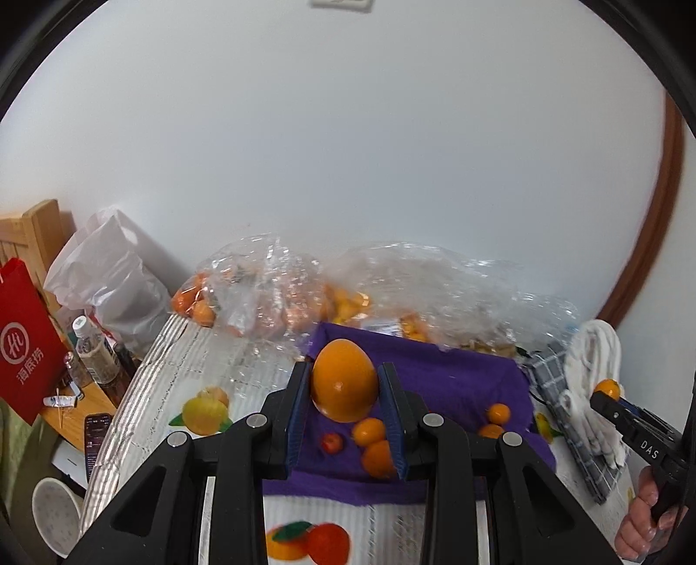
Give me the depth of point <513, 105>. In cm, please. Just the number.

25.8

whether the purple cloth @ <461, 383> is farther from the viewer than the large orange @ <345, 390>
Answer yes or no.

yes

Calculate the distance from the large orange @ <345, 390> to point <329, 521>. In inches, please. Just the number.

7.8

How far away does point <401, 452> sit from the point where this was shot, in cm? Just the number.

6.9

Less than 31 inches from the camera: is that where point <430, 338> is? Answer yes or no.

yes

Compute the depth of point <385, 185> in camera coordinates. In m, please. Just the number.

0.362

